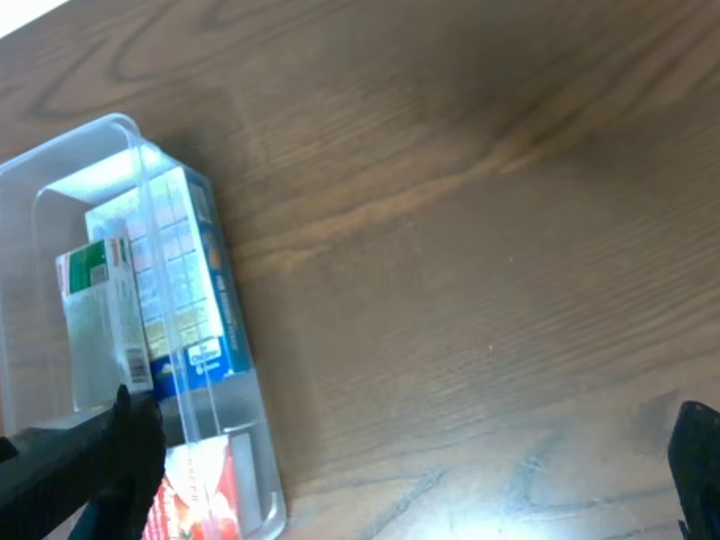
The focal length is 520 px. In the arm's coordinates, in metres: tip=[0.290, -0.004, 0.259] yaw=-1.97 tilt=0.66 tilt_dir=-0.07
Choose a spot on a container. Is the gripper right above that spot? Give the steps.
Container: pixel (98, 162)
Where the gripper would land: (513, 378)
Offset right in the image ≈ -0.297 m
Offset up in the image ≈ 0.155 m
Image right, in the arm's axes = (cos(yaw), sin(yaw)) = (cos(-1.97), sin(-1.97)) = (-0.389, -0.921)
Image up, in the arm's axes = (-sin(yaw), cos(yaw)) = (0.921, -0.389)
Move = offset right × image right + offset up × image up = -0.297 × (-0.389, -0.921) + 0.155 × (0.921, -0.389) = (0.258, 0.213) m
New position = tip + move = (0.290, -0.004) + (0.258, 0.213) = (0.548, 0.209) m
Length of the move = √(0.258² + 0.213²) = 0.335 m
Lined up (within 0.02 m)? 0.335 ≥ 0.02, so no
